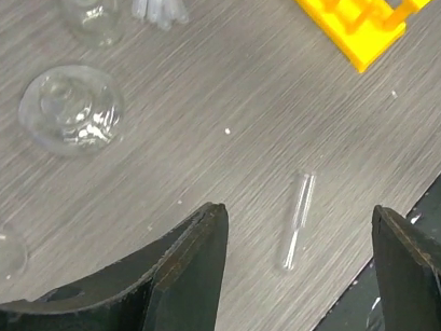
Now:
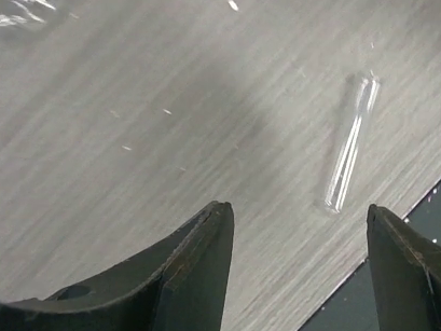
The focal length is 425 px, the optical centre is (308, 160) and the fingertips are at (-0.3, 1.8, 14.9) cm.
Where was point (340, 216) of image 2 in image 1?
[305, 278]
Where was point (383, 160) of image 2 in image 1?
[334, 236]
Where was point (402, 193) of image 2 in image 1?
[351, 260]
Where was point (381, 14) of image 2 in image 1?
[326, 135]
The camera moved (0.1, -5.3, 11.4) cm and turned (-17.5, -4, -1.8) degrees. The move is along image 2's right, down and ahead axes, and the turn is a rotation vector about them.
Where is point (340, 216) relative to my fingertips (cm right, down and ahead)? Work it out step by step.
Match in image 1: (305, 278)
Lens distortion: small
With the camera's turn undone = (305, 278) rotated by (17.5, 4, 1.8) degrees = (333, 146)
Disparity in y = 146 - 216 = -70 px
Pixels from centre = 146 - 160 = -14 px
Depth = (focal length * move down - pixels from centre * move ahead) / disparity = (425 * (-5.3) - (-14) * 11.4) / (-70) = (-2252.5 - (-159.6)) / (-70) = -2092.9 / (-70) = 29.9 cm
Right of the camera = (x - centre x) * depth / focal length = (340 - 308) * 29.9 / 425 = 2.3 cm
Down from the camera = (y - centre y) * depth / focal length = (216 - 160) * 29.9 / 425 = 3.9 cm
From the fingertips = (right, down, depth) - fingertips = (2.3, 3.9, 29.9) - (-0.3, 1.8, 14.9) = (2.6, 2.1, 15.0) cm
Between the fingers? no
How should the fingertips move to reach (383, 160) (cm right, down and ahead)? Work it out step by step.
Match in image 1: (334, 236)
Lens distortion: small
With the camera's turn undone = (334, 236) rotated by (17.5, 4, 1.8) degrees = (364, 106)
Disparity in y = 106 - 160 = -54 px
Pixels from centre = 106 - 160 = -54 px
Depth = (focal length * move down - pixels from centre * move ahead) / disparity = (425 * (-5.3) - (-54) * 11.4) / (-54) = (-2252.5 - (-615.6)) / (-54) = -1636.9 / (-54) = 30.3 cm
Right of the camera = (x - centre x) * depth / focal length = (383 - 308) * 30.3 / 425 = 5.3 cm
Down from the camera = (y - centre y) * depth / focal length = (160 - 160) * 30.3 / 425 = 0.0 cm
From the fingertips = (right, down, depth) - fingertips = (5.3, 0.0, 30.3) - (-0.3, 1.8, 14.9) = (5.6, -1.8, 15.4) cm
Between the fingers? no
